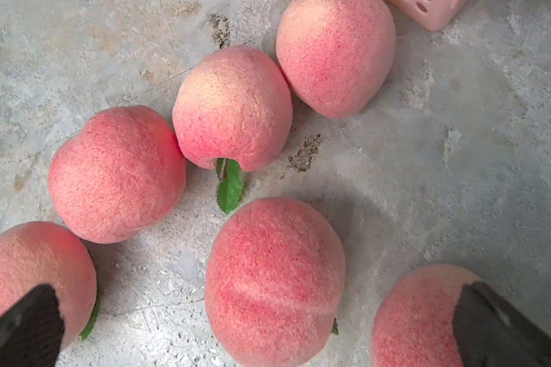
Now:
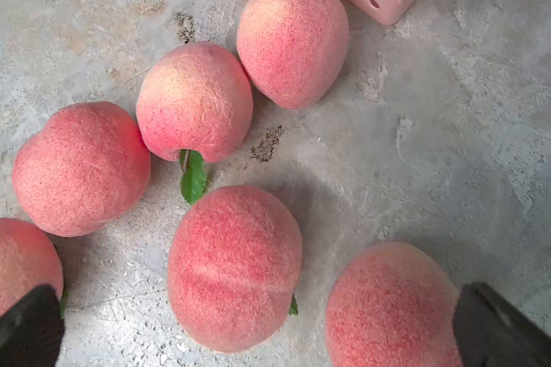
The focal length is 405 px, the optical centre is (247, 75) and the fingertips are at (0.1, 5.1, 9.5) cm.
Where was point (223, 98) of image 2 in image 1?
[264, 106]
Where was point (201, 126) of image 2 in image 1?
[241, 135]
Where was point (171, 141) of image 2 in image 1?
[209, 149]
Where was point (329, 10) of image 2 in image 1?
[376, 15]
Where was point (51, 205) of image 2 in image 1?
[88, 213]
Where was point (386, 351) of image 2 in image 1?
out of view
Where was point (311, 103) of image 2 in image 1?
[353, 112]
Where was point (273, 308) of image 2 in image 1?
[317, 331]
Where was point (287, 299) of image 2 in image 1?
[330, 320]
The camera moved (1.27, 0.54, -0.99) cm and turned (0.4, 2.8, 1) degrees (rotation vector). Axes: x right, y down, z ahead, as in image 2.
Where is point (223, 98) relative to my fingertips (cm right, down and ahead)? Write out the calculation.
Same point in image 1: (264, 106)
Lens distortion: small
Corrected for the turn = (264, 106) rotated by (-0.4, -2.8, -1) degrees = (245, 109)
Disparity in x = 245 - 223 = 22 px
Pixels from centre = 245 - 247 = -2 px
Depth = (focal length · move right - pixels from centre · move ahead) / disparity = (405 · 1.27 - (-2) · (-0.99)) / 22 = (514.35 - 1.98) / 22 = 512.37 / 22 = 23.3 cm
Right of the camera = (x - centre x) · depth / focal length = (223 - 247) · 23.3 / 405 = -1.4 cm
Down from the camera = (y - centre y) · depth / focal length = (98 - 75) · 23.3 / 405 = 1.3 cm
Offset = (right, down, depth) - fingertips = (-1.4, 1.3, 23.3) - (0.1, 5.1, 9.5) = (-1.5, -3.8, 13.8) cm
Between the fingers? no
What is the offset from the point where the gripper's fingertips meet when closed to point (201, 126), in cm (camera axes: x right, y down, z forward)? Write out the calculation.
Same point in image 1: (241, 135)
Lens distortion: small
Corrected for the turn = (241, 135) rotated by (-0.4, -2.8, -1) degrees = (222, 138)
Disparity in x = 222 - 201 = 21 px
Pixels from centre = 222 - 247 = -25 px
Depth = (focal length · move right - pixels from centre · move ahead) / disparity = (405 · 1.27 - (-25) · (-0.99)) / 21 = (514.35 - 24.75) / 21 = 489.6 / 21 = 23.3 cm
Right of the camera ≈ -2.6 cm
Down from the camera ≈ 2.7 cm
Offset = (right, down, depth) - fingertips = (-2.6, 2.7, 23.3) - (0.1, 5.1, 9.5) = (-2.7, -2.4, 13.8) cm
Between the fingers? no
